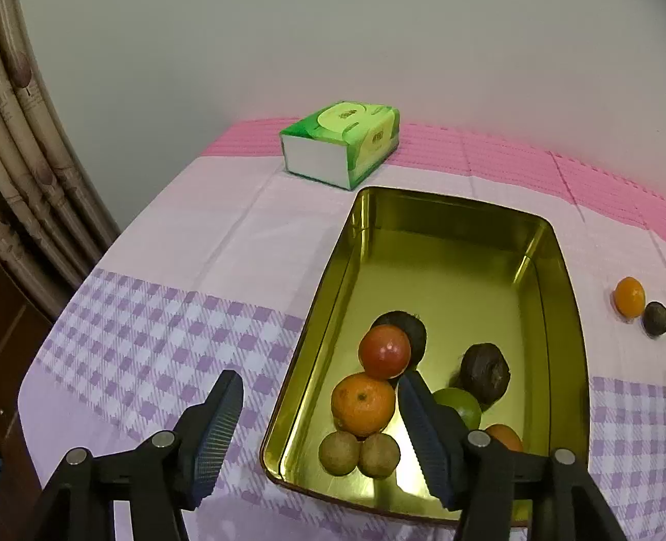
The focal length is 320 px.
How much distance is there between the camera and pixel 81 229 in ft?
2.678

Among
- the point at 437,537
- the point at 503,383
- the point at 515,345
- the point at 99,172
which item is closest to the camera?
the point at 437,537

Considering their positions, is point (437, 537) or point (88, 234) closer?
point (437, 537)

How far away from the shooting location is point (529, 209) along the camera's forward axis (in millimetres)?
318

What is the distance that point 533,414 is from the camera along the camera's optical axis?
0.557 ft

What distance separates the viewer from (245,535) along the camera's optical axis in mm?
134

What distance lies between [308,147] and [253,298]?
189mm

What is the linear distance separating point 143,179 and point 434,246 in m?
0.822

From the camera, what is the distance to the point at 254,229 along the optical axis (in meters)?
0.319

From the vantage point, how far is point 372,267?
26.8cm

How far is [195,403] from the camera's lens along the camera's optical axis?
0.638 feet

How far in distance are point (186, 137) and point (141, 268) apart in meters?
0.460

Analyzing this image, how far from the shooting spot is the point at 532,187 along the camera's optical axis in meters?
0.348

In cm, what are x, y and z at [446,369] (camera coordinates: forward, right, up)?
(20.1, 7.9, -6.7)

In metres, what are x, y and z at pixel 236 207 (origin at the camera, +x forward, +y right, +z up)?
(0.350, -0.110, 0.074)

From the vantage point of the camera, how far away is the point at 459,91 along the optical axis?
1.347ft

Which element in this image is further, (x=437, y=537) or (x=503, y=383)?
(x=503, y=383)

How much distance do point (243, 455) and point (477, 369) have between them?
6.13 inches

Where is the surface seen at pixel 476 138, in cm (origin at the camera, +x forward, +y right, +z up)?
(43.8, 22.9, 21.3)

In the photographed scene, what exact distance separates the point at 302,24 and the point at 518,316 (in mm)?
501

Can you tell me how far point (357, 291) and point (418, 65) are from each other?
385 mm

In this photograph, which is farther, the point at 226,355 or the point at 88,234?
the point at 88,234

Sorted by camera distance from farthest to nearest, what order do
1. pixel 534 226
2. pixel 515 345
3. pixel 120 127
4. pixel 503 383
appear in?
pixel 120 127 → pixel 534 226 → pixel 515 345 → pixel 503 383
